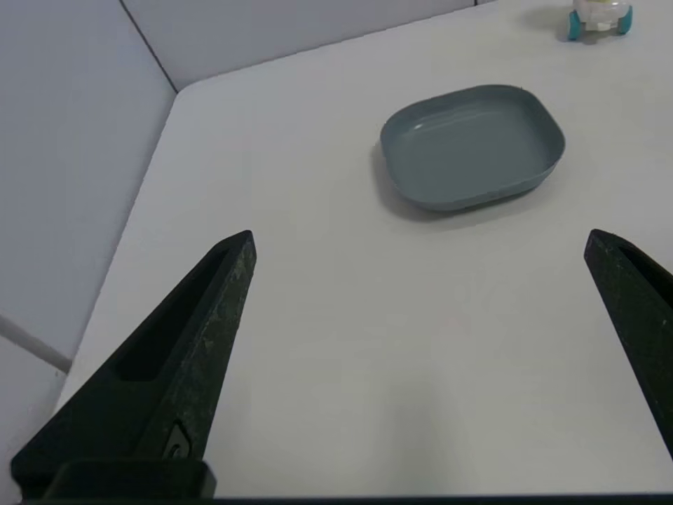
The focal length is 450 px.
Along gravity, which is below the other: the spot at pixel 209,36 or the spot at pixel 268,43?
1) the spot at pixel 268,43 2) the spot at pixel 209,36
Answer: 1
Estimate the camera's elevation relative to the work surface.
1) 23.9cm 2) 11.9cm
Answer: 1
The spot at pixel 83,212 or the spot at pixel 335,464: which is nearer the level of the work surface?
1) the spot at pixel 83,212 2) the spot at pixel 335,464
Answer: 2
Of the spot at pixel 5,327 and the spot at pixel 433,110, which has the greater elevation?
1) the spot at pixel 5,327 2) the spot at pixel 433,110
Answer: 1
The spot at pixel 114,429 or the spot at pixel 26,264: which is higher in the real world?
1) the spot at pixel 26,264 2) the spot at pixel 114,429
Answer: 2
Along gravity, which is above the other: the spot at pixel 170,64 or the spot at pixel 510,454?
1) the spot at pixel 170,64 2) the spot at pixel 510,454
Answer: 1
